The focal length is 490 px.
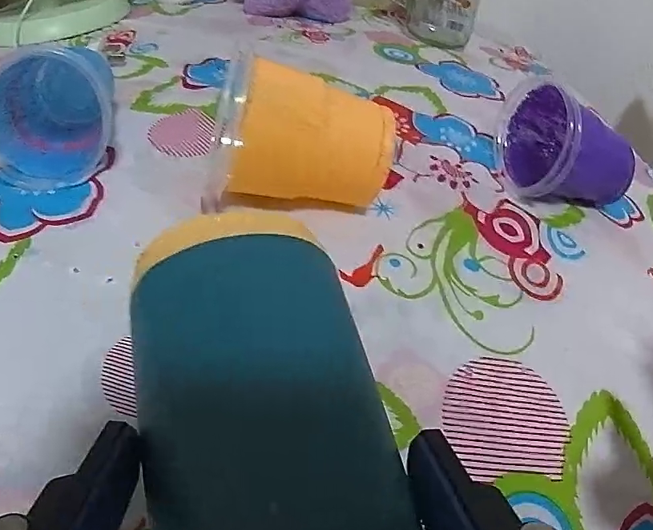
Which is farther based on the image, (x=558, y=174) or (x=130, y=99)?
(x=130, y=99)

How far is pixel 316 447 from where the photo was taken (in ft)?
0.324

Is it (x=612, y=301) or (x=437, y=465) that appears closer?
(x=437, y=465)

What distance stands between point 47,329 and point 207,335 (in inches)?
3.85

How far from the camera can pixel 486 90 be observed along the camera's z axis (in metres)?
0.424

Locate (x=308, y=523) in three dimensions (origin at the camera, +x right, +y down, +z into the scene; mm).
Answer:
(-3, 51, 88)

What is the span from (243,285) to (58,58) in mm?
166

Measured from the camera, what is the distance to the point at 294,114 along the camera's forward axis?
20.2cm

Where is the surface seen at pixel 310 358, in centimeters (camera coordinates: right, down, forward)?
(-0.4, 2.2, 11.3)

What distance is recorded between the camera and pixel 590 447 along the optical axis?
0.170 m

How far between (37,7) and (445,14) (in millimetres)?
436

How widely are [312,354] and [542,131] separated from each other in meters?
0.275

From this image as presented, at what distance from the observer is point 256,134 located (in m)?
0.198

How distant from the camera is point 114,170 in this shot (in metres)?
0.248

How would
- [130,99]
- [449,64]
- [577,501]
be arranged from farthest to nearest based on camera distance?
[449,64]
[130,99]
[577,501]

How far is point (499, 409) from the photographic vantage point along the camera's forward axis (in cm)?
17.7

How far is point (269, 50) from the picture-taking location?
40.8cm

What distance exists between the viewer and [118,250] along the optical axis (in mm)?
205

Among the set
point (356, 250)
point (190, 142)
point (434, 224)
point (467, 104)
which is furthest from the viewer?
point (467, 104)

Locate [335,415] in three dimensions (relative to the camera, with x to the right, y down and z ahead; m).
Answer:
(0.002, 0.033, 0.105)

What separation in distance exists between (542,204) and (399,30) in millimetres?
338

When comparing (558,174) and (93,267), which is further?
(558,174)

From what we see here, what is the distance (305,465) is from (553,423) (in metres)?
0.127
